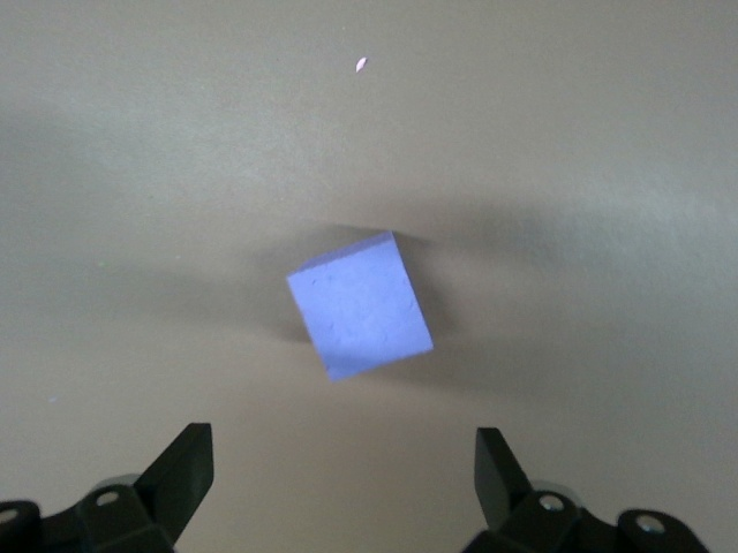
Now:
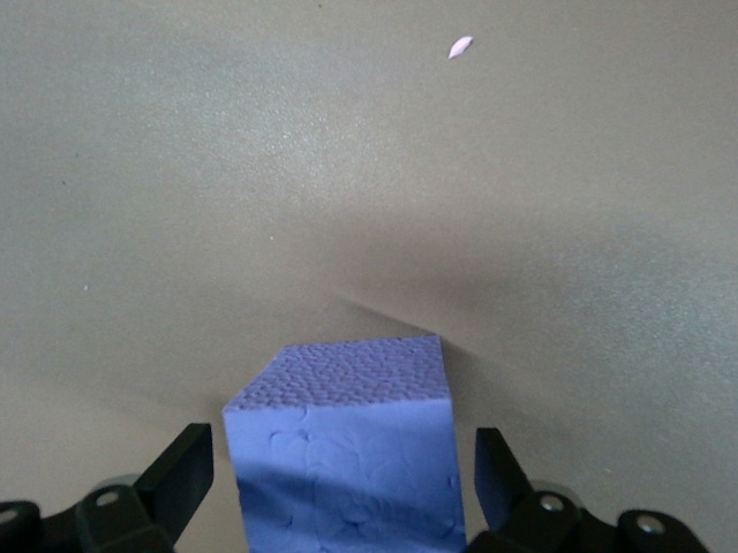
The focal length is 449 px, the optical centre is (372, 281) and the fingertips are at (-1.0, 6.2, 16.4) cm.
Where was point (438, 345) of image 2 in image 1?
[395, 247]
